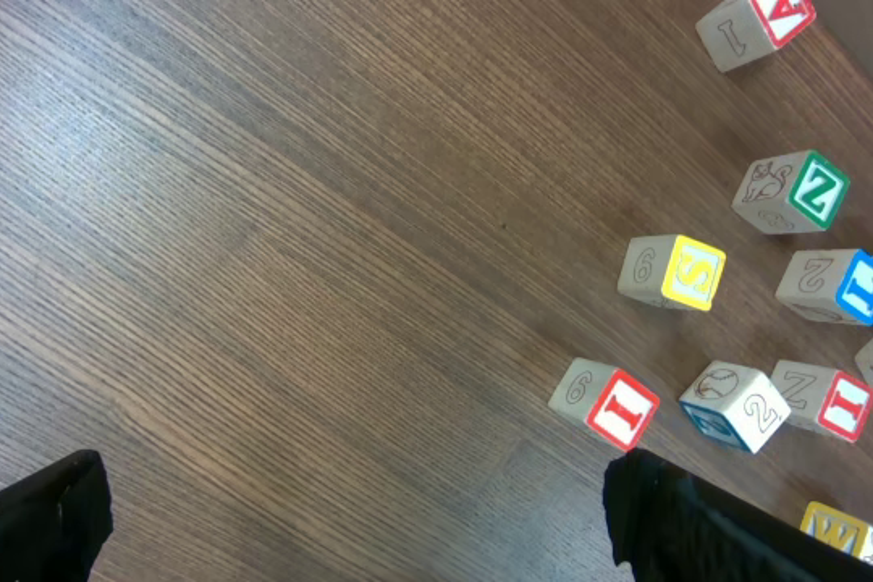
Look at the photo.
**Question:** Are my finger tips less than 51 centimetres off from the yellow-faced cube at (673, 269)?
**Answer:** yes

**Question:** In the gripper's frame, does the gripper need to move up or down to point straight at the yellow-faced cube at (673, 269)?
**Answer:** down

